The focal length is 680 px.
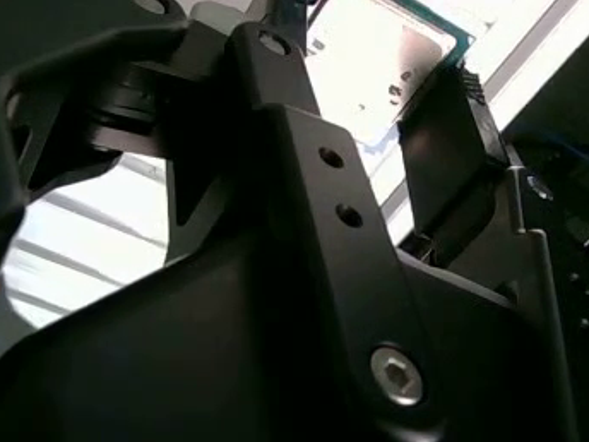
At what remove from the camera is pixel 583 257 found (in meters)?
0.112

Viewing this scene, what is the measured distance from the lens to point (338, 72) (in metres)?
0.162

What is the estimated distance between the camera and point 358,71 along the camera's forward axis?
0.163 metres

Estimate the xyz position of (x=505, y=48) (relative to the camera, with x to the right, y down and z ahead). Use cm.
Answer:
(8.8, -7.1, 27.5)

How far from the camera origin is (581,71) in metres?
1.164

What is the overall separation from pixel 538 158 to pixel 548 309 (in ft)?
4.178

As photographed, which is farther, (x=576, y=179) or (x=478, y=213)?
(x=576, y=179)

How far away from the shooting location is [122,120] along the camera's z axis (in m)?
0.114

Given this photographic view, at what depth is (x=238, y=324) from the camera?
7.6 centimetres

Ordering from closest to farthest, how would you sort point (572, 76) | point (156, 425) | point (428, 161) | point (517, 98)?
point (156, 425) < point (428, 161) < point (517, 98) < point (572, 76)

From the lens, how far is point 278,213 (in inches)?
3.49

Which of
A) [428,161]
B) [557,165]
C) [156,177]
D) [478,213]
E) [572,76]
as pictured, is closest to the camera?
[478,213]

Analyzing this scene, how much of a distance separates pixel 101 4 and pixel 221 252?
0.158 feet

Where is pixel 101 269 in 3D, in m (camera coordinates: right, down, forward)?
(-0.102, 0.026, 0.368)

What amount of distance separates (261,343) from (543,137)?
4.170 feet

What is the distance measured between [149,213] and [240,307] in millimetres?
272

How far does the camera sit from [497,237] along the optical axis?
0.120 meters

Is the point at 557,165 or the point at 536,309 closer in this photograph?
the point at 536,309

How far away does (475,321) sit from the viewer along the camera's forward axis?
0.094 meters

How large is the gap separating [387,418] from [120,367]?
2.6 centimetres

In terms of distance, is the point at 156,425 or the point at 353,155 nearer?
the point at 156,425

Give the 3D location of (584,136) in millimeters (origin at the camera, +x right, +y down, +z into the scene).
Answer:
(548, -160, 1255)

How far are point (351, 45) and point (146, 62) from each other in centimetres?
6.4
